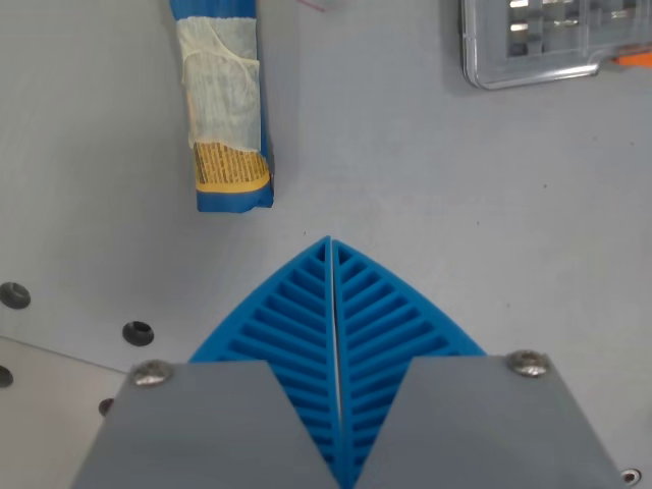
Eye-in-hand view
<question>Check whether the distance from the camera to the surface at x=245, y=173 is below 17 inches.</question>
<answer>yes</answer>
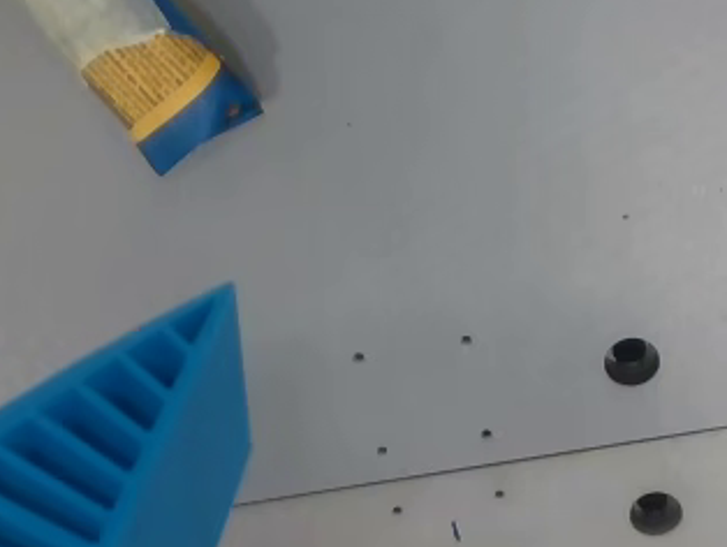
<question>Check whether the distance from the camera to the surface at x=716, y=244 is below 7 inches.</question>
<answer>no</answer>
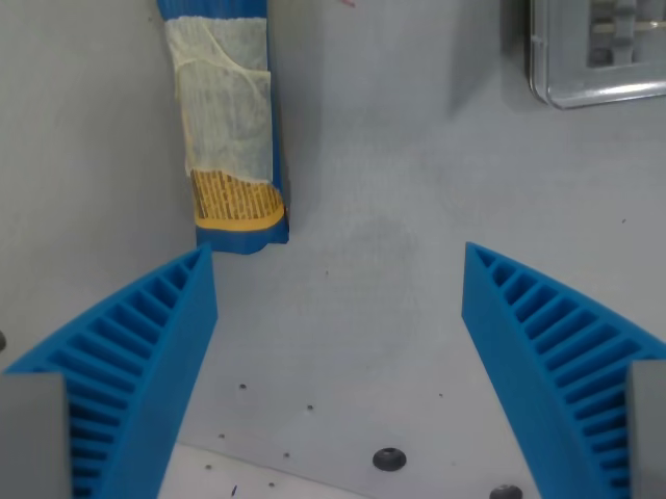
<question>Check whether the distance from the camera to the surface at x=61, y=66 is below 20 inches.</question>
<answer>yes</answer>
